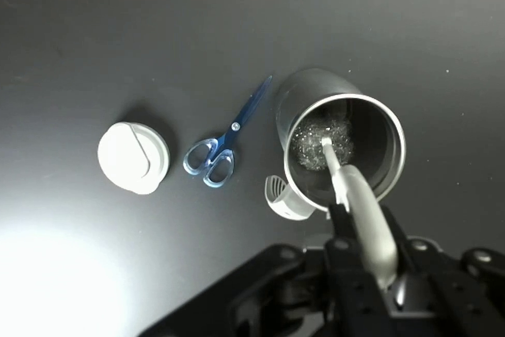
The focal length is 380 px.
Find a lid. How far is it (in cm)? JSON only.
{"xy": [132, 150], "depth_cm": 47.2}
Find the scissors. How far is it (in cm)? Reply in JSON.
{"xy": [219, 151], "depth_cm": 48.9}
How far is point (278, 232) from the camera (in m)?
0.540
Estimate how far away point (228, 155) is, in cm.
49.0
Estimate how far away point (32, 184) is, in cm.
50.0
